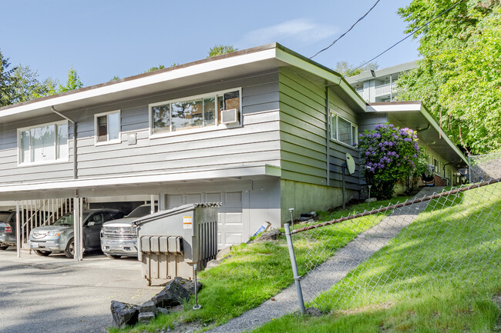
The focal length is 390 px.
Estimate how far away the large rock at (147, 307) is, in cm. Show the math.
Opposite edges: (139, 307), (156, 307)
True size ≈ 21.8 cm
Size in the image = 156 − 139 = 17 px
Distance from the camera = focal length × true size ÷ size in the image = 390 × 21.8 ÷ 17 = 500.1 cm
